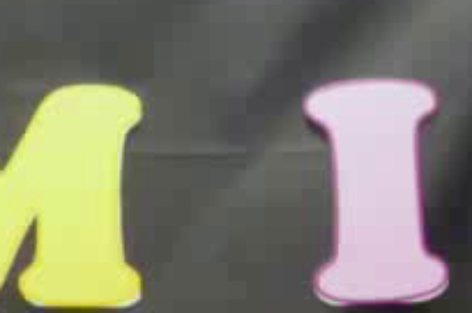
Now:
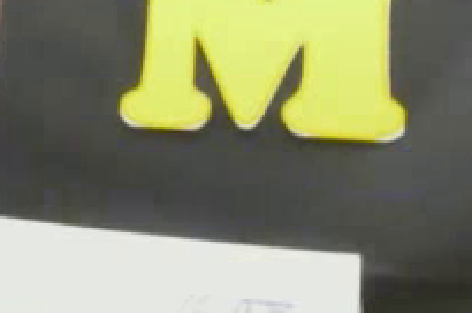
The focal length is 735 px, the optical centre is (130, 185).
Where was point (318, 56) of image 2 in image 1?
[52, 226]
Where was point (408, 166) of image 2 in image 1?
out of view
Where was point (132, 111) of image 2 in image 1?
out of view
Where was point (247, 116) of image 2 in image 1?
out of view
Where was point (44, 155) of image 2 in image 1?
out of view
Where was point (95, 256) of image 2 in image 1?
out of view
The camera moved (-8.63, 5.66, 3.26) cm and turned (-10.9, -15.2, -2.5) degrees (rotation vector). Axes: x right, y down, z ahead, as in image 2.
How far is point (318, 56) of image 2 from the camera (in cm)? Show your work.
Same point in image 1: (52, 226)
Lens distortion: too large to triangulate
Depth by eye ≈ 85.0 cm
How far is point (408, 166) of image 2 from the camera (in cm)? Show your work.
Same point in image 1: out of view, so can't triangulate
Depth by eye ≈ 82.6 cm
